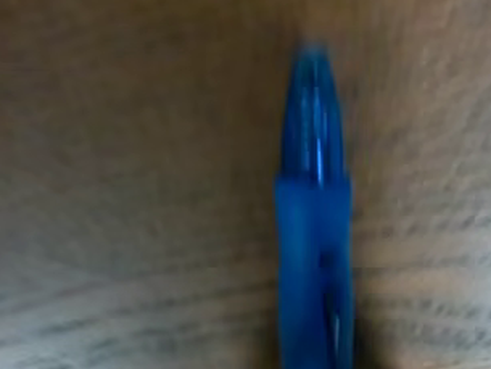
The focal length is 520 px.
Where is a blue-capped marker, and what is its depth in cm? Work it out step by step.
Pixel: (311, 186)
Endpoints: (279, 294), (352, 292)
Size in pixels = √((352 − 279)² + (294 − 292)²) = 73 px
True size ≈ 1.1 cm
Distance = focal length × true size / size in pixels = 520 × 1.1 / 73 = 7.8 cm
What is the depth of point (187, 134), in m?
0.080
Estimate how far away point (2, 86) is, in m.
0.079
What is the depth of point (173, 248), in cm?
8.8
